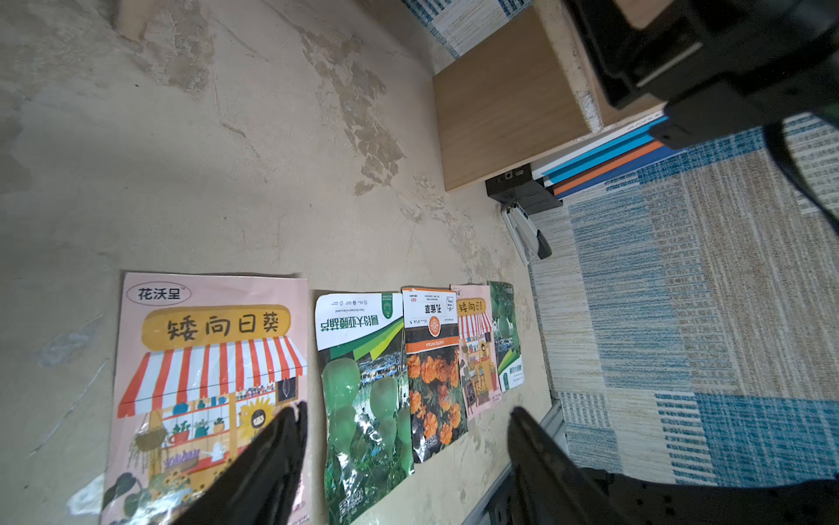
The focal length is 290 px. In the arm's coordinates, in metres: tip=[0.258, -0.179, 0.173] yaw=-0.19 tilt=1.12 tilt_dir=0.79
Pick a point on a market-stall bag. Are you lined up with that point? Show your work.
Market-stall bag: at (211, 345)
Going straight down, the gripper lands at: (223, 400)
Offset right in the image ≈ -0.014 m
Offset up in the image ≈ 0.031 m
Image right, in the arm's axes = (cos(yaw), sin(yaw)) = (cos(-0.19), sin(-0.19)) = (0.982, -0.189)
Image up, in the arm's axes = (-sin(yaw), cos(yaw)) = (0.189, 0.982)
Move = offset right × image right + offset up × image up = -0.014 × (0.982, -0.189) + 0.031 × (0.189, 0.982) = (-0.008, 0.033) m
New position = tip + move = (0.258, -0.179) + (-0.008, 0.033) = (0.250, -0.146) m
Distance to move = √((-0.008)² + 0.033²) = 0.034 m
Lined up (within 0.02 m)? 0.034 ≥ 0.02, so no
